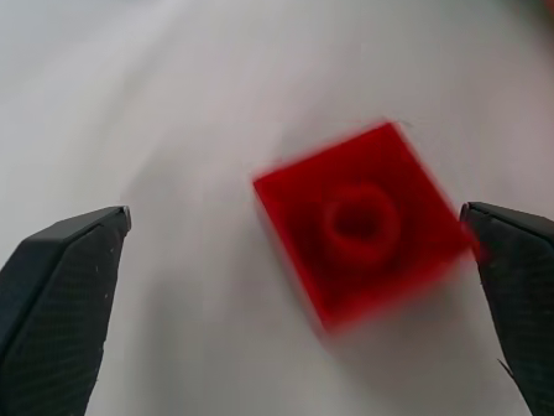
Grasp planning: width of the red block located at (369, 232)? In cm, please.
3.5 cm

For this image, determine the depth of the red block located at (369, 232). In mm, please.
105 mm

